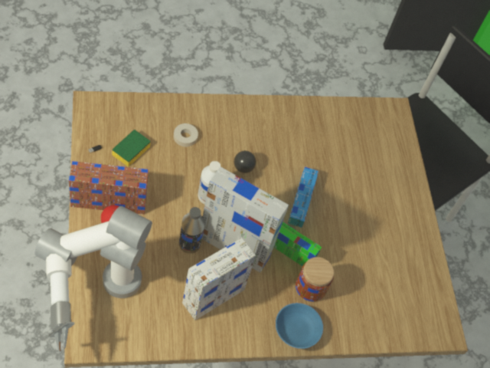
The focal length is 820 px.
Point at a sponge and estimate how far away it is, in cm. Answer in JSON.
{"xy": [131, 148], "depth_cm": 236.7}
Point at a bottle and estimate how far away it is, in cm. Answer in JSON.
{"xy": [191, 231], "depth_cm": 214.2}
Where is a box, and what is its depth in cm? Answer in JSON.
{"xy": [107, 186], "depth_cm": 217.4}
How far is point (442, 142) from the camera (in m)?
3.208
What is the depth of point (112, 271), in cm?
208.4
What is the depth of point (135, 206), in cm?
225.5
